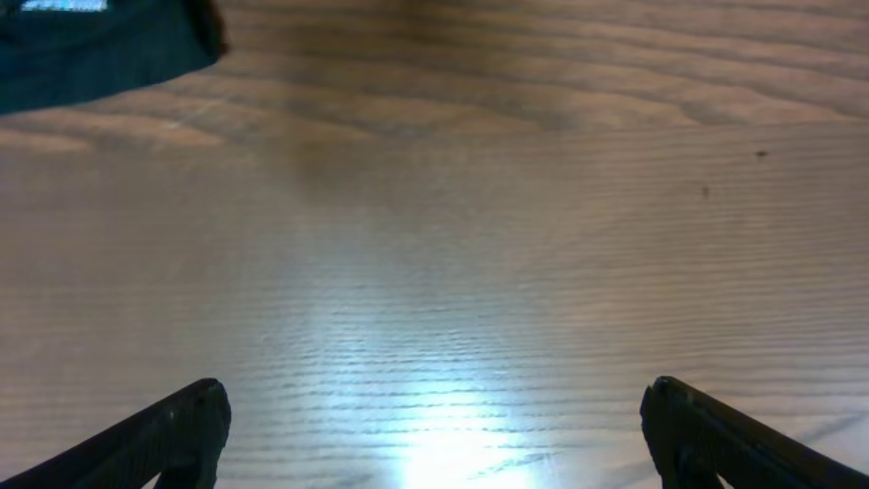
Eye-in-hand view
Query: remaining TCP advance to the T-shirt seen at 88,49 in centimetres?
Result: 13.8
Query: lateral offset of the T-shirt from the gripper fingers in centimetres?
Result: 15.2 left
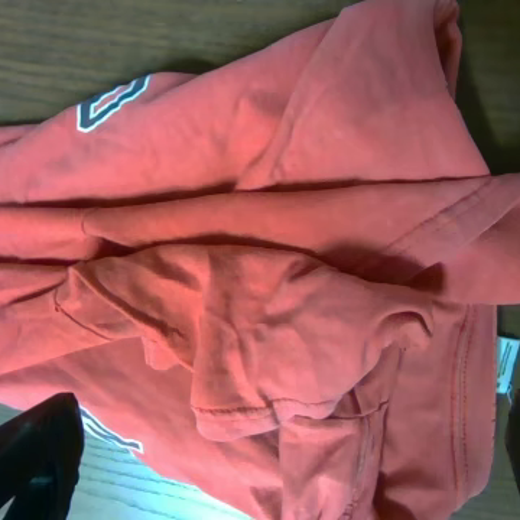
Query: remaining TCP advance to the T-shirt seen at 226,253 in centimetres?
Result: 13.8
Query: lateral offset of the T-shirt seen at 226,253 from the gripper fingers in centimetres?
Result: 3.2 left
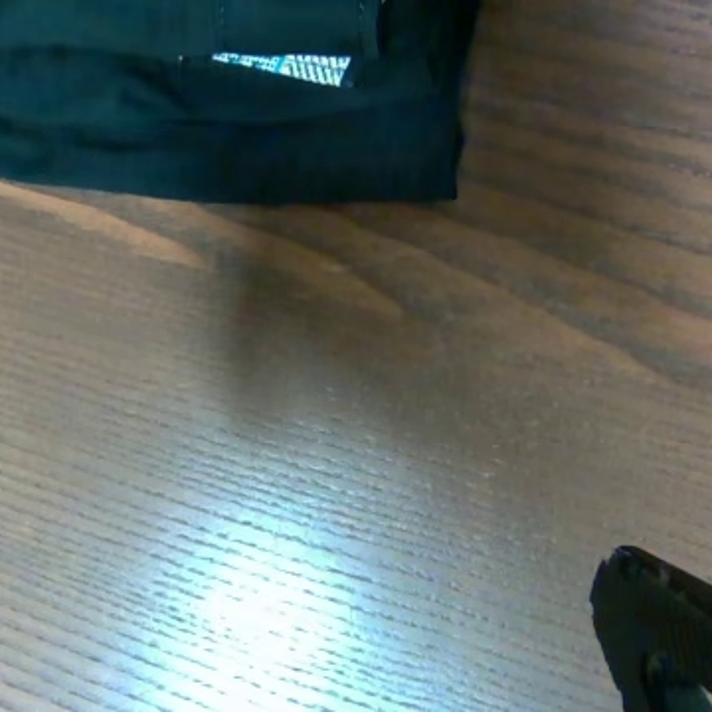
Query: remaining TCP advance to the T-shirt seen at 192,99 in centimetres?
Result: 12.9
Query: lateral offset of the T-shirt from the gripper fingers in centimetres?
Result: 2.8 left
